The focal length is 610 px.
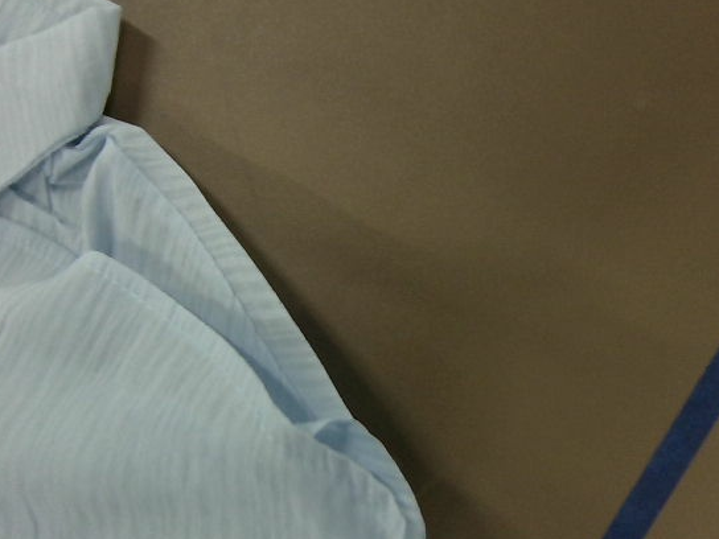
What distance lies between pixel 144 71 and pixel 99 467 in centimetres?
13.7

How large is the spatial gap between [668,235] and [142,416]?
0.176 metres

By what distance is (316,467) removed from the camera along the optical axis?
0.559 feet

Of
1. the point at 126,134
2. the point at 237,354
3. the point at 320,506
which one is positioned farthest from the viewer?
the point at 126,134

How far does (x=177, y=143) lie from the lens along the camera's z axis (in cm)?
21.4

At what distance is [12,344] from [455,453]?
159 millimetres

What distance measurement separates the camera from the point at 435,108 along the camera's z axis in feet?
0.649

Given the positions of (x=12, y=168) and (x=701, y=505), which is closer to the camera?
(x=701, y=505)

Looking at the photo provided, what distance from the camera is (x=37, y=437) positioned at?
21.1cm

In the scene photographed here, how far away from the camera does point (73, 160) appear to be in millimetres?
216

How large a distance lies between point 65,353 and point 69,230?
44mm

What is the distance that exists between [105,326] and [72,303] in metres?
0.015

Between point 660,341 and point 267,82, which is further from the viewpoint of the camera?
point 267,82

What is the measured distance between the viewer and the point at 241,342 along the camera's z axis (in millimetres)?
194

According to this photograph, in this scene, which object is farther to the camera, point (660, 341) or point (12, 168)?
point (12, 168)

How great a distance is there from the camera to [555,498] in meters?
0.190

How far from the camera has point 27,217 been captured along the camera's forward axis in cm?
22.1

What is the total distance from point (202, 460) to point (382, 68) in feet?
0.453

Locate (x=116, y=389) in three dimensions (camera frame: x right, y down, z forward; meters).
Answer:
(-0.083, 0.041, 0.206)

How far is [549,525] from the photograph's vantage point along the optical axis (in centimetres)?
19.1

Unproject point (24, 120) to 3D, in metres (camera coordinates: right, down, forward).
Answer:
(-0.122, -0.054, 0.221)

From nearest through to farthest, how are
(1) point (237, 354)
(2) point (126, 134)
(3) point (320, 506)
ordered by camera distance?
(3) point (320, 506) → (1) point (237, 354) → (2) point (126, 134)

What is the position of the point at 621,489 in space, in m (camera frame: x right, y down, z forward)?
(0.080, 0.067, 0.187)
